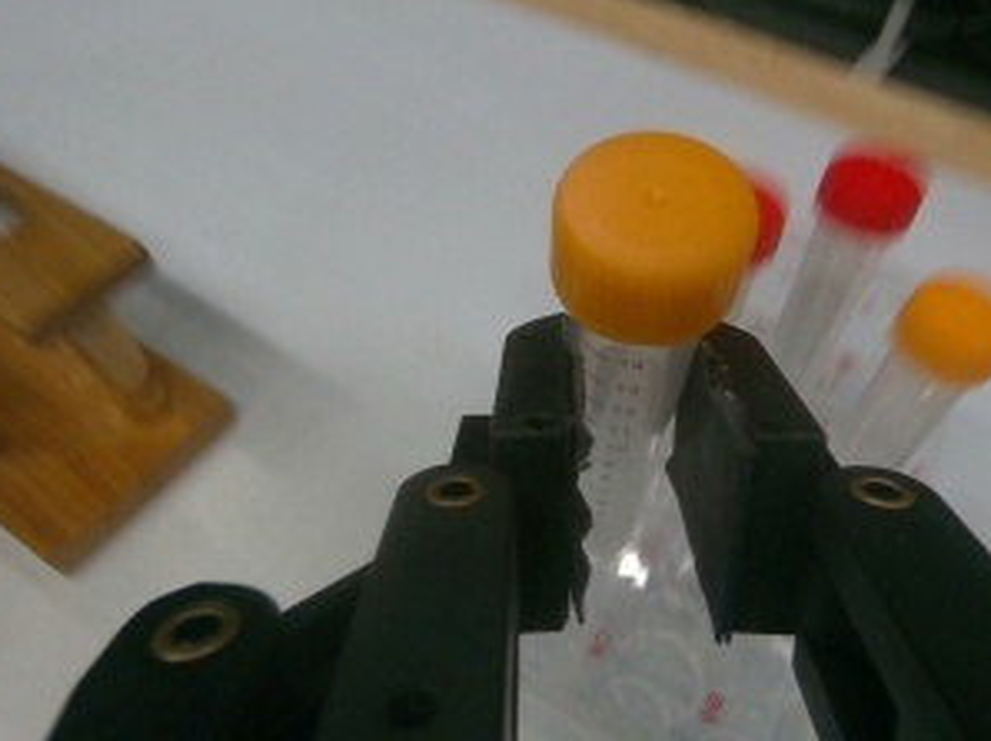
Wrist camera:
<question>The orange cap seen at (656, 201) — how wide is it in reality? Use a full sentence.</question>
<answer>To grasp the orange cap seen at (656, 201), the gripper must open about 0.016 metres.</answer>
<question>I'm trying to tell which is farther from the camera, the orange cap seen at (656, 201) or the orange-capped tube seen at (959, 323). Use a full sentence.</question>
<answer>When the orange cap seen at (656, 201) and the orange-capped tube seen at (959, 323) are compared by camera distance, the farther is the orange-capped tube.</answer>
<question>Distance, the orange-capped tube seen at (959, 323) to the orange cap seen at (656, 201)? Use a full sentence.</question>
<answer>The orange-capped tube seen at (959, 323) and the orange cap seen at (656, 201) sit about 0.102 metres from each other.</answer>
